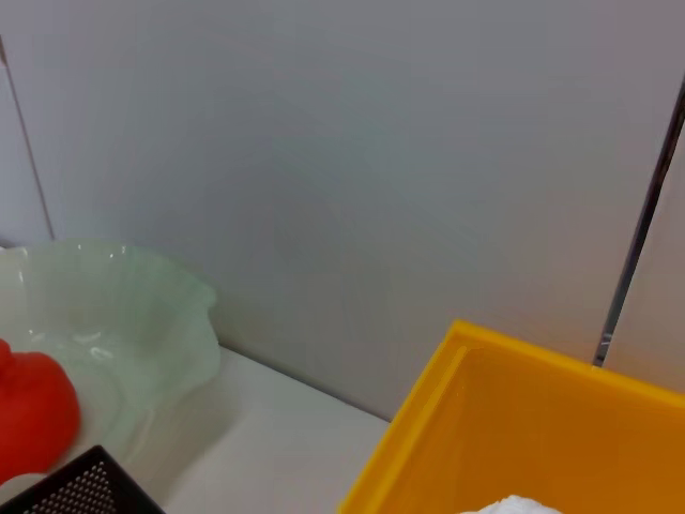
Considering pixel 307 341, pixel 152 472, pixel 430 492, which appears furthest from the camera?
pixel 307 341

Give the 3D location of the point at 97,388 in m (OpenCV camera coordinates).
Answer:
(-0.158, 0.081, 0.410)

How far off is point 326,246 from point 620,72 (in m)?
0.176

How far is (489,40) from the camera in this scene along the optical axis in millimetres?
262

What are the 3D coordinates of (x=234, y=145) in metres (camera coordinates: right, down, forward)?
(-0.064, -0.063, 0.361)

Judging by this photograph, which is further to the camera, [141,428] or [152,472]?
[152,472]

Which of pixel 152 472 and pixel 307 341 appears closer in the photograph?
pixel 152 472

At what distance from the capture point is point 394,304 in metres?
0.358

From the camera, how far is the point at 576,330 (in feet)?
1.005

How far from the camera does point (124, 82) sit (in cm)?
38.1

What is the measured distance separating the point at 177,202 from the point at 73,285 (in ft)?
0.339

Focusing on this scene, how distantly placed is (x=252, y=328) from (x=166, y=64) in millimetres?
174

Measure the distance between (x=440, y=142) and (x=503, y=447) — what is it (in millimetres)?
141

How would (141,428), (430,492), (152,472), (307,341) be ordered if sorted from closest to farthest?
(430,492)
(141,428)
(152,472)
(307,341)

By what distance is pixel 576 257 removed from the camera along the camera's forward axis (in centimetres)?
28.9

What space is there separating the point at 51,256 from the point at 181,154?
13.3 cm

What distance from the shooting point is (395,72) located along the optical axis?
0.951 feet

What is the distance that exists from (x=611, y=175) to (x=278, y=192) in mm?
175

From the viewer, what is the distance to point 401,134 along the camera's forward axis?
303mm

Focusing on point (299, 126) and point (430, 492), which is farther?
point (299, 126)

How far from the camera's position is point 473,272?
32.1 cm

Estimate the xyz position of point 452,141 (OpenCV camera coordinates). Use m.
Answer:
(0.046, -0.053, 0.292)

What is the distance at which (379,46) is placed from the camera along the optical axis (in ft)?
0.944
